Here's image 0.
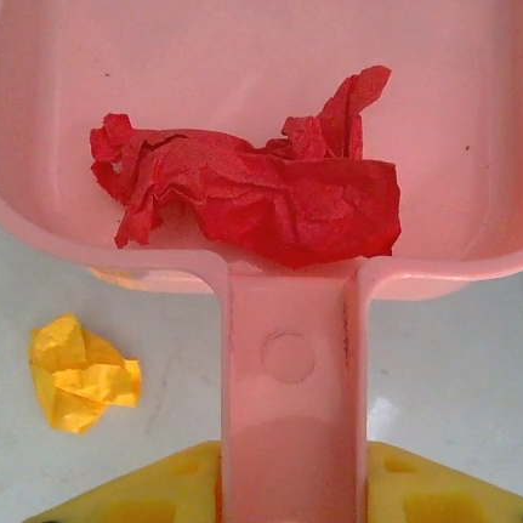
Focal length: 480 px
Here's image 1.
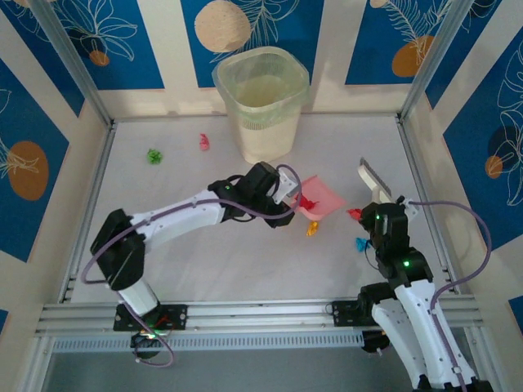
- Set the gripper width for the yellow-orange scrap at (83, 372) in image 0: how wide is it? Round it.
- around 4 cm
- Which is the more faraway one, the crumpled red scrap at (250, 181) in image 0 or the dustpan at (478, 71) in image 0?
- the dustpan
